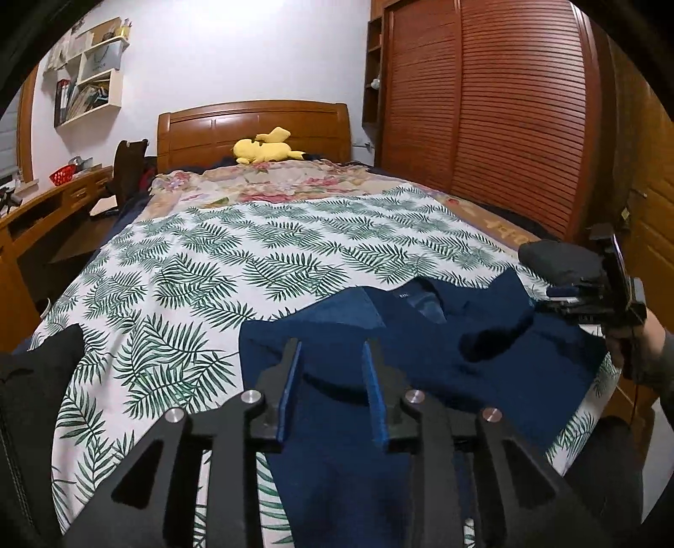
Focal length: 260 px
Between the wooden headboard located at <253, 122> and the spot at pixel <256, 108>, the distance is 122mm.
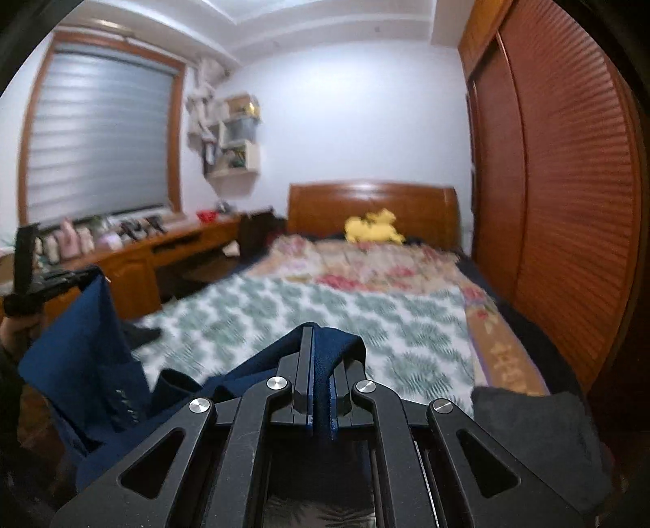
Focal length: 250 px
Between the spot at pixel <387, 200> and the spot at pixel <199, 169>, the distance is 1800mm.
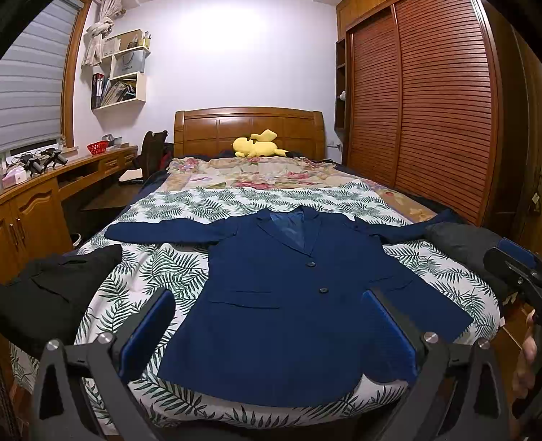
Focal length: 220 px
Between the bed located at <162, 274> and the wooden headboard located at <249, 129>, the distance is 1794mm.
